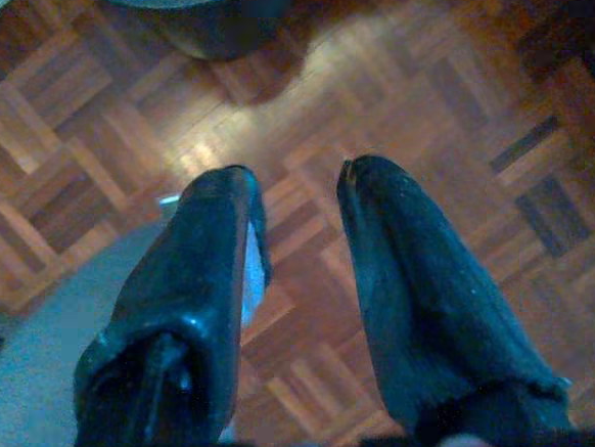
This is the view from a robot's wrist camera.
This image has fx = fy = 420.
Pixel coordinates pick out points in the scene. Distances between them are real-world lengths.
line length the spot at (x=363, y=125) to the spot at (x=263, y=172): 16.8 cm
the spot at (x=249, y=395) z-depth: 67.5 cm
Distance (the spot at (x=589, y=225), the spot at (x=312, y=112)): 48.3 cm
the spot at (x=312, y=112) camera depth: 61.8 cm
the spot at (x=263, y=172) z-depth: 62.6 cm
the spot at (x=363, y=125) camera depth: 62.4 cm
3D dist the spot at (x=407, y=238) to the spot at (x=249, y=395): 68.0 cm
